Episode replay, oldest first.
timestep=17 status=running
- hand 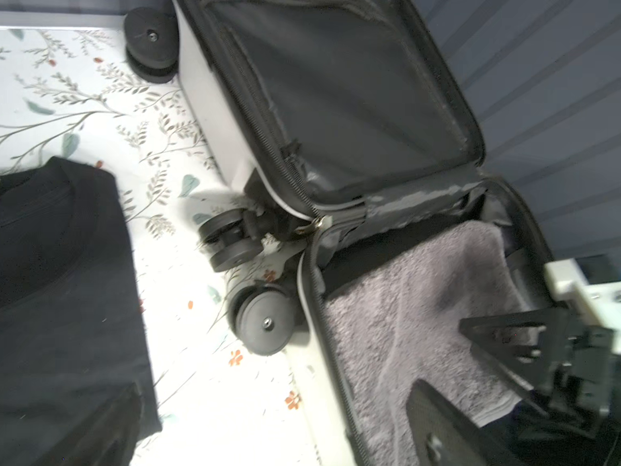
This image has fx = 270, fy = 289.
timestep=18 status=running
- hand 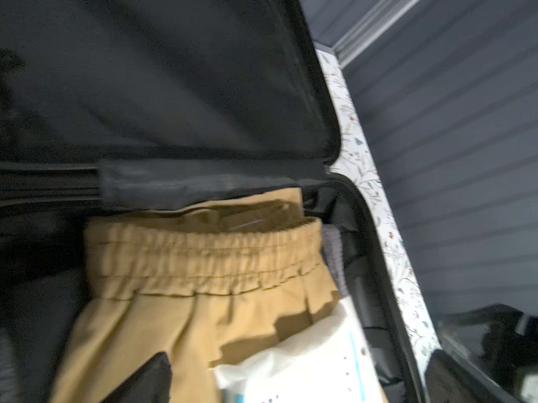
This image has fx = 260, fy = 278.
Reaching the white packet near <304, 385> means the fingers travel 0.2 in to the right, 4.2 in down and 2.4 in forward.
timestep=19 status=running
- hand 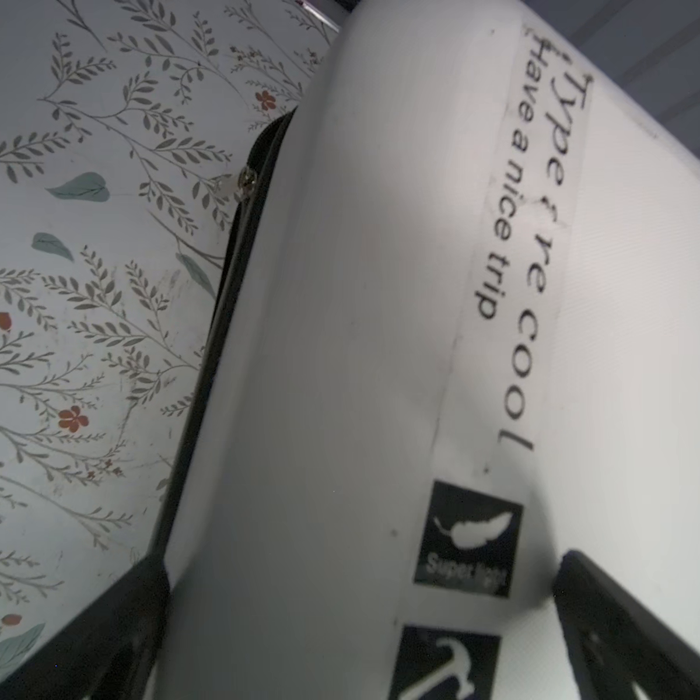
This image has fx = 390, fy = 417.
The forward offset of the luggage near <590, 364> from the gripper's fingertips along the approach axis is 1.2 in.
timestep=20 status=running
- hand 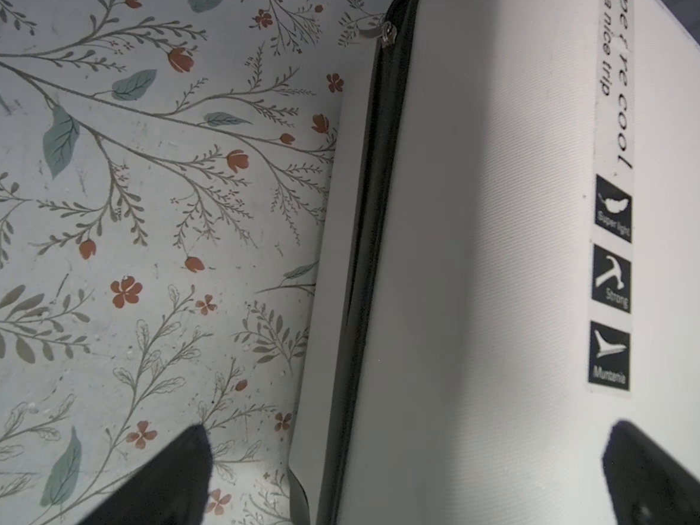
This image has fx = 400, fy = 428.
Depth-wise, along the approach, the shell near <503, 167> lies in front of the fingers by 3.1 in.
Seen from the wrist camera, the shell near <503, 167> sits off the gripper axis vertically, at 1.4 in up.
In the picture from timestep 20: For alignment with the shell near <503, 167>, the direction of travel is right.
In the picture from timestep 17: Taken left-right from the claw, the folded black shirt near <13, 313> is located 7.8 in to the left.
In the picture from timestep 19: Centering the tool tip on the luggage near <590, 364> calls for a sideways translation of 2.4 in to the right.
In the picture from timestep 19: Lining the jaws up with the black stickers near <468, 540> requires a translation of 1.0 in to the right and 0.5 in up.
